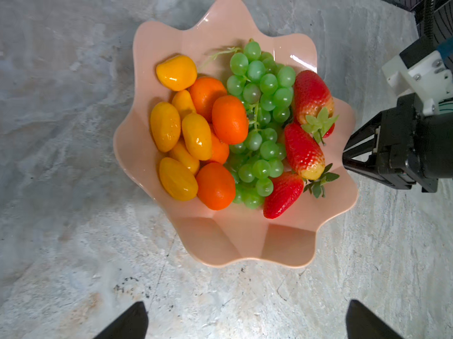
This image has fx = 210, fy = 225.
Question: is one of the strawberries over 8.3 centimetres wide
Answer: No

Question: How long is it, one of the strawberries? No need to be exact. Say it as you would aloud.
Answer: Five centimetres

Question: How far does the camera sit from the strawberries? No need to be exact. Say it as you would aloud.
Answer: Twenty-one centimetres

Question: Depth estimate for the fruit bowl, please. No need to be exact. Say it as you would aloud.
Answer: Nineteen centimetres

